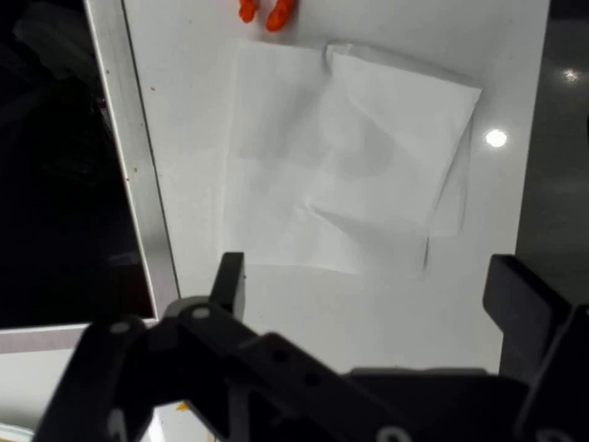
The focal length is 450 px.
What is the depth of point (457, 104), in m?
0.216
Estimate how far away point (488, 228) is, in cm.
26.3
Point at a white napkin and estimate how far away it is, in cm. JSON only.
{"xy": [351, 121], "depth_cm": 23.6}
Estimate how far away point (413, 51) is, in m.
0.225
